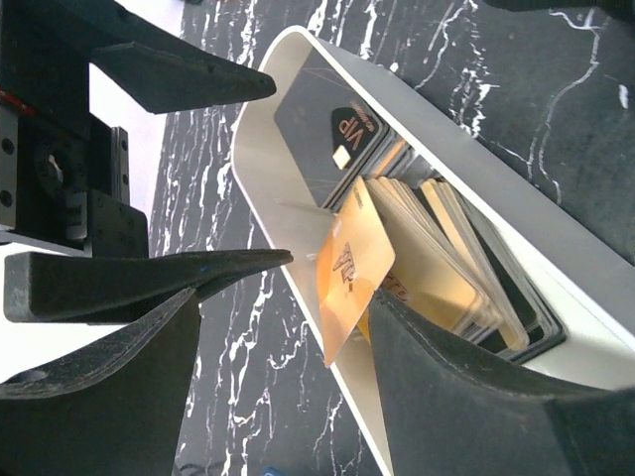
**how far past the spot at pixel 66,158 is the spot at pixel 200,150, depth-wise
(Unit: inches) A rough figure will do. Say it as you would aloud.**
Fourteen inches.

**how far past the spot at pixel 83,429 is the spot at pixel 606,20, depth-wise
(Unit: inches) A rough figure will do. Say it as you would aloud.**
Five inches.

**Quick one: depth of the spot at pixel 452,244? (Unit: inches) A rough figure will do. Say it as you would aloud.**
Eight inches.

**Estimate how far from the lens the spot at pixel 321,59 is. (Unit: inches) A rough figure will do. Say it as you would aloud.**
Ten inches.

